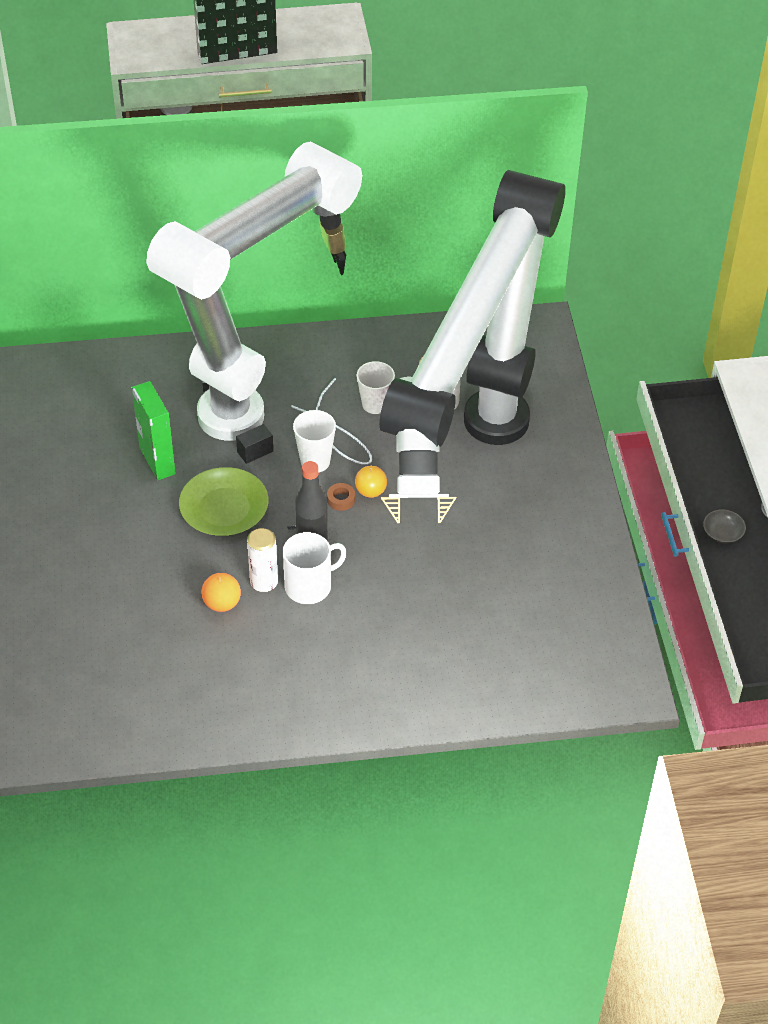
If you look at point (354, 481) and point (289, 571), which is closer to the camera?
point (289, 571)

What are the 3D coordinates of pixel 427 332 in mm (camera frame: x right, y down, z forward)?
(93, -382, 4058)

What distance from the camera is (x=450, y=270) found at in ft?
13.48

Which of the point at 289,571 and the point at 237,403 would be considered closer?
the point at 289,571

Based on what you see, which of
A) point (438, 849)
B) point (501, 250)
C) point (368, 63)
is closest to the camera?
point (501, 250)

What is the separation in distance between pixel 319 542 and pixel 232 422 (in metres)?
0.40

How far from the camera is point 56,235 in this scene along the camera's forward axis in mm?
3896

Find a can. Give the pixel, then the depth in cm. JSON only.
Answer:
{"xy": [262, 560], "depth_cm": 353.1}

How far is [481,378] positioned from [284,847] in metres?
1.09

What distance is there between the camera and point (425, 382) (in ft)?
11.26

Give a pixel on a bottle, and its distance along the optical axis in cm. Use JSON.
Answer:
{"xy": [311, 503], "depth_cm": 354.9}

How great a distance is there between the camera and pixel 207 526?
145.60 inches

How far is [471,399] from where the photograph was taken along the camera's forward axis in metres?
3.89

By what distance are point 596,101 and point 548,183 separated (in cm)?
221.2

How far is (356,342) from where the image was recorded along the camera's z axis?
403.6cm

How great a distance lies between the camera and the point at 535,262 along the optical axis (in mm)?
3611

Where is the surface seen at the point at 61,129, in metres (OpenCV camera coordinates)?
(-0.625, -0.741, 3.692)

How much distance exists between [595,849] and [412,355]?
1114 mm

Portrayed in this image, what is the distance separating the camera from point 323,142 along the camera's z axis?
12.459 ft
